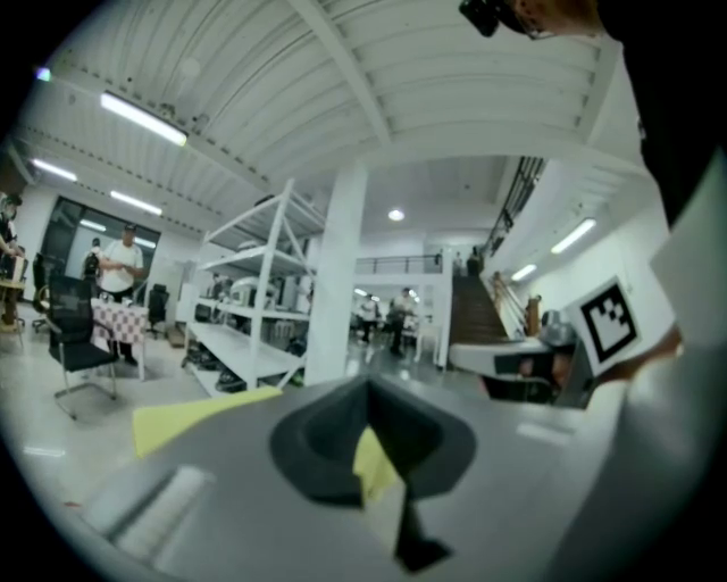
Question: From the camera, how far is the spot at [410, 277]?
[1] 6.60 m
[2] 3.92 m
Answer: 1

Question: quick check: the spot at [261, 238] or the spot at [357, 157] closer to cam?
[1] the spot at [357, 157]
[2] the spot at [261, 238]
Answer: 1

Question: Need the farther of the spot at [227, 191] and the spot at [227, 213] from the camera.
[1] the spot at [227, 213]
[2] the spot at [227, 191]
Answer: 1

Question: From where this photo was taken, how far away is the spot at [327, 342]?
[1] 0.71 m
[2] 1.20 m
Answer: 2

